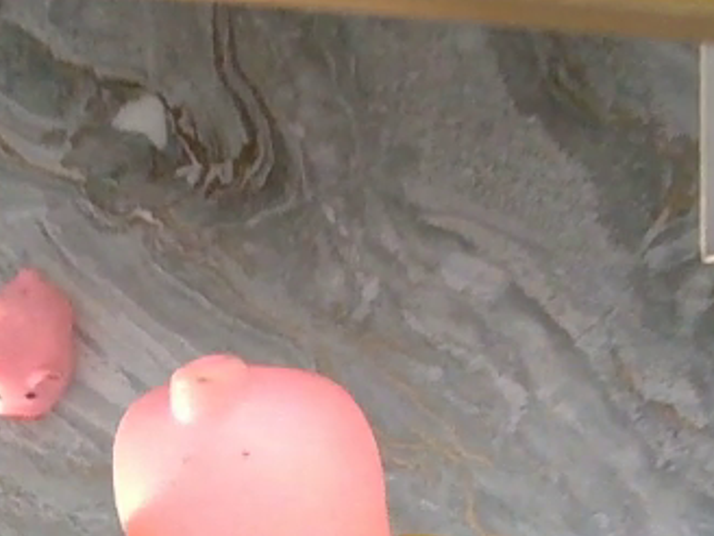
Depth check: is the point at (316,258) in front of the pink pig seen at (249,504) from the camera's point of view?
No
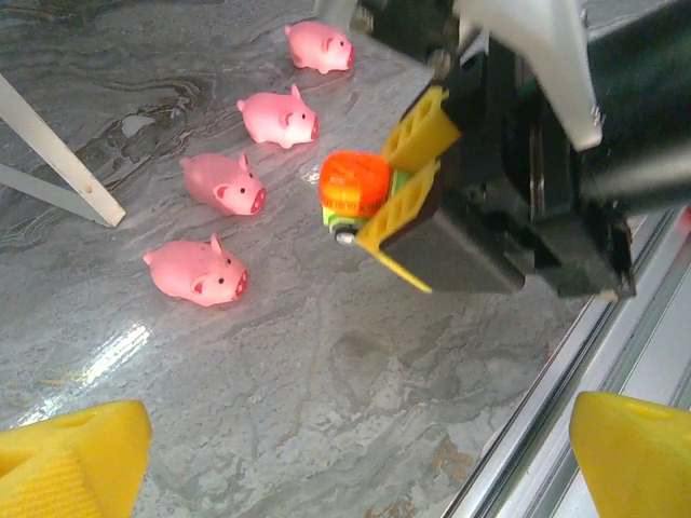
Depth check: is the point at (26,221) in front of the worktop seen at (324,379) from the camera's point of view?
No
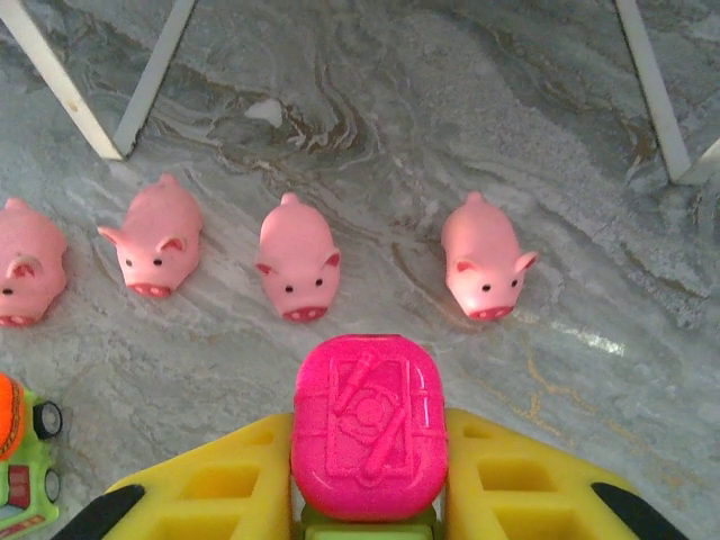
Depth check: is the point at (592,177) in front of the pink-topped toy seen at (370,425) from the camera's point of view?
No
